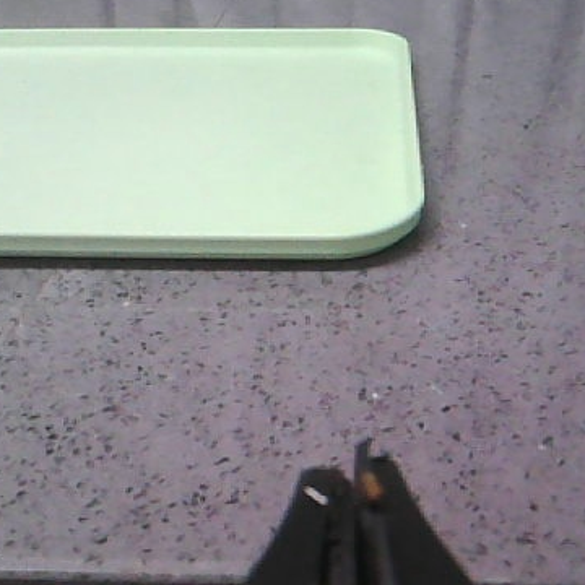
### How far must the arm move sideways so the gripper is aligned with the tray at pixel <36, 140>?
left 14.6 cm

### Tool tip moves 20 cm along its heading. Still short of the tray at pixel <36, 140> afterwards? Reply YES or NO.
YES

